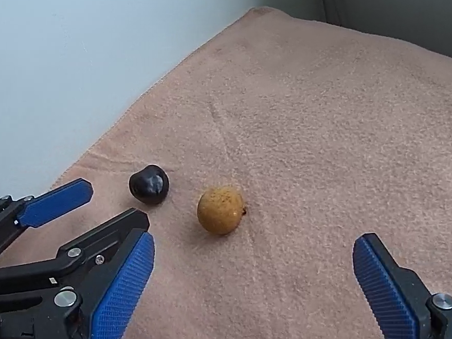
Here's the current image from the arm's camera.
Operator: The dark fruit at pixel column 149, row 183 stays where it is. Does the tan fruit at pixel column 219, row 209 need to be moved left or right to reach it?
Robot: Left.
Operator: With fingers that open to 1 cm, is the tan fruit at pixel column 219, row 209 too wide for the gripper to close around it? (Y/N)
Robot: Y.
